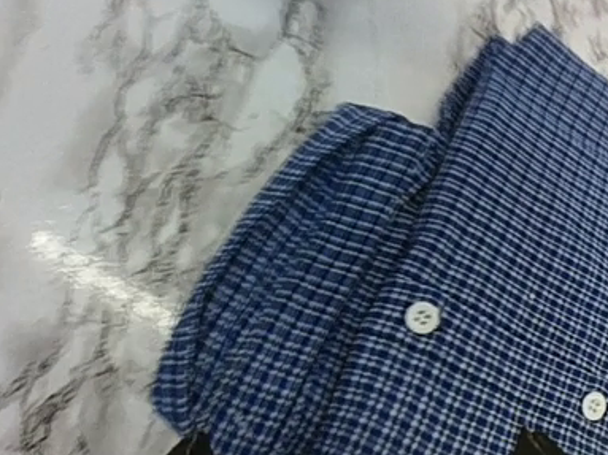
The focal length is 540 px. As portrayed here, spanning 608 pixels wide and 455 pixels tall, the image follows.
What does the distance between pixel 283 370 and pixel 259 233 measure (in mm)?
58

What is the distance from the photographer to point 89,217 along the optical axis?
22.3cm

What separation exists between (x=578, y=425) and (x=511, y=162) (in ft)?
0.405

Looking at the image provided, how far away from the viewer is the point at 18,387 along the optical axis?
198mm

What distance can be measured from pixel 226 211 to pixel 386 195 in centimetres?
7.2

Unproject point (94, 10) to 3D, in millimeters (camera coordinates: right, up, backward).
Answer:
(-111, 110, -249)

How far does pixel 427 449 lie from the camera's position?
0.604 ft

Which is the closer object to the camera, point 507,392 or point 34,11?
point 507,392

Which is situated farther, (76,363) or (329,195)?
(329,195)

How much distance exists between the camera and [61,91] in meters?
0.235

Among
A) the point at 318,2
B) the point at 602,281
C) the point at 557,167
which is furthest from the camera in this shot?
the point at 318,2

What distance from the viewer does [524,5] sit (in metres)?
0.310

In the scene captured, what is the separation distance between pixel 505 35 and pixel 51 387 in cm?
30.9

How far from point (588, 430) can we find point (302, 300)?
0.135 metres

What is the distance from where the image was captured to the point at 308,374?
0.685 ft

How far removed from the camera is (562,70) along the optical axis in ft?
0.845

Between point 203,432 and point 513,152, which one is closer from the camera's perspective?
point 203,432

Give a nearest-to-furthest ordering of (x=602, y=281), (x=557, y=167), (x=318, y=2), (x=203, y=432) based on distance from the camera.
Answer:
(x=203, y=432)
(x=602, y=281)
(x=557, y=167)
(x=318, y=2)

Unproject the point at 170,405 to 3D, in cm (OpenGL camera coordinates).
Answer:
(-5.2, -6.9, -19.6)

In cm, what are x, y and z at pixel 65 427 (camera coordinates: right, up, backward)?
(-9.9, -8.3, -19.8)

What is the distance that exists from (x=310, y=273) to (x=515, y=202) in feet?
0.318

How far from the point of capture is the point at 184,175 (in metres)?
0.236

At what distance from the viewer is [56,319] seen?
8.22 inches
